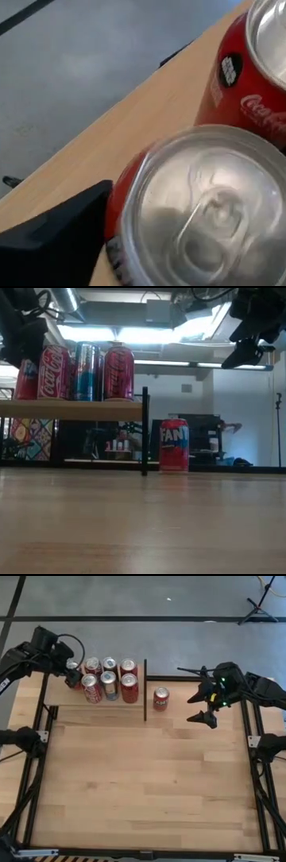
side shift to align with the red can at (216,210) = 3 mm to the right
